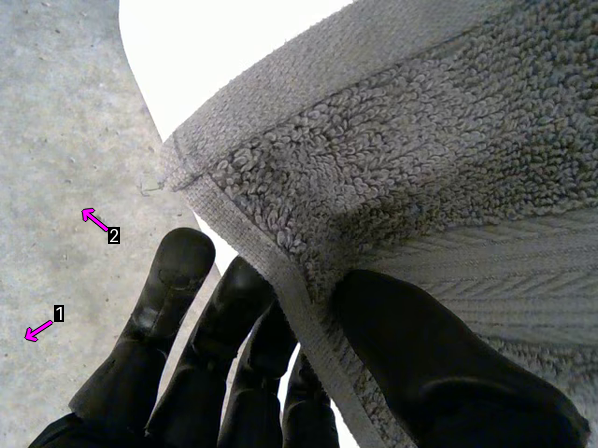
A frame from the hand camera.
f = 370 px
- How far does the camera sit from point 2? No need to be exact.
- The distance from the camera to point 2 is 45 cm.
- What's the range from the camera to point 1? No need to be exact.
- In this image, the depth of point 1 is roughly 40 cm.
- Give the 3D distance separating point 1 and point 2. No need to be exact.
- The real-world distance between point 1 and point 2 is approximately 15 cm.
